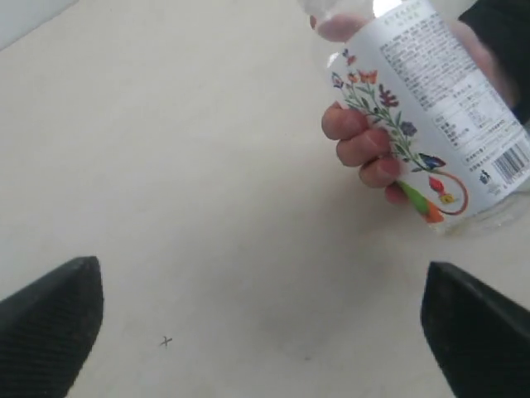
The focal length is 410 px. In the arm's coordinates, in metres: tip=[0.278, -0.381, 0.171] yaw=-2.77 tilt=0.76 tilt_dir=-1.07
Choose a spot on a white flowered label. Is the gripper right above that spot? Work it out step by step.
White flowered label: at (439, 108)
Where the gripper would land: (296, 327)
Gap right in the image ~ 0.076 m
Gap up in the image ~ 0.091 m
Image right, in the arm's axes = (cos(yaw), sin(yaw)) = (cos(-2.77), sin(-2.77)) = (-0.932, -0.363)
Image up, in the arm's axes = (-sin(yaw), cos(yaw)) = (0.363, -0.932)
Move = gap right * image right + gap up * image up = 0.076 * (-0.932, -0.363) + 0.091 * (0.363, -0.932) = (-0.038, -0.112) m
New position = tip + move = (0.278, -0.381) + (-0.038, -0.112) = (0.240, -0.493) m
Length of the move = sqrt((-0.038)**2 + (-0.112)**2) = 0.118 m
Lined up (within 0.02 m)? 0.118 >= 0.02, so no
